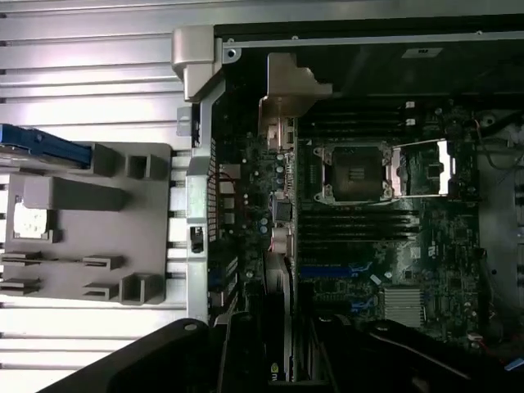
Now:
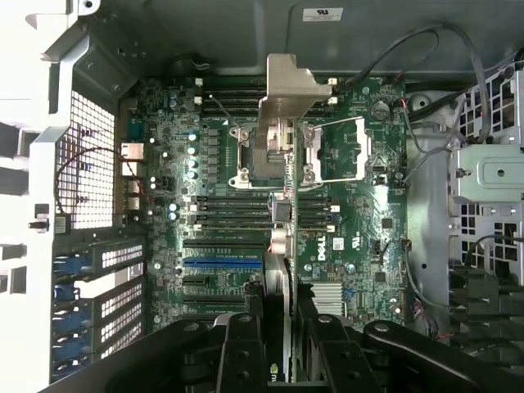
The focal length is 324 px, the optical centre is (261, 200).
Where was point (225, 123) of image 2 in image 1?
[309, 143]
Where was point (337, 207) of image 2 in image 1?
[417, 219]
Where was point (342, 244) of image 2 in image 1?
[419, 253]
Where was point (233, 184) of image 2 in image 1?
[318, 199]
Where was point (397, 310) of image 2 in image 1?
[473, 313]
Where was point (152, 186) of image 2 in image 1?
[245, 202]
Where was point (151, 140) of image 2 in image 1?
[244, 160]
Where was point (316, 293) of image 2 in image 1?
[397, 298]
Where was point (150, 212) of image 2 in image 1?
[244, 226]
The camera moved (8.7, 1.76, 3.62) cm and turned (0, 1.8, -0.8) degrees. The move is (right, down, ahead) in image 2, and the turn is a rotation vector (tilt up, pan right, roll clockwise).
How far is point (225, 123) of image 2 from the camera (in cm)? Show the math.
Same point in image 1: (309, 143)
Lens distortion: small
Without the rotation = (309, 143) rotated by (0, -1.8, 0.8) degrees = (299, 144)
Parallax in x = 299 − 225 = 74 px
Pixels from centre = 299 − 261 = 38 px
Depth = (focal length × move right − pixels from centre × move ahead) / parallax = (324 × 8.7 − 38 × 3.62) / 74 = (2818.8 − 137.56) / 74 = 2681.24 / 74 = 36.2 cm
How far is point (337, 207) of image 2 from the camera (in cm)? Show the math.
Same point in image 1: (417, 219)
Lens distortion: small
Without the rotation = (417, 219) rotated by (0, -1.8, 0.8) degrees = (404, 221)
Parallax in x = 404 − 337 = 67 px
Pixels from centre = 404 − 261 = 143 px
Depth = (focal length × move right − pixels from centre × move ahead) / parallax = (324 × 8.7 − 143 × 3.62) / 67 = (2818.8 − 517.66) / 67 = 2301.14 / 67 = 34.3 cm
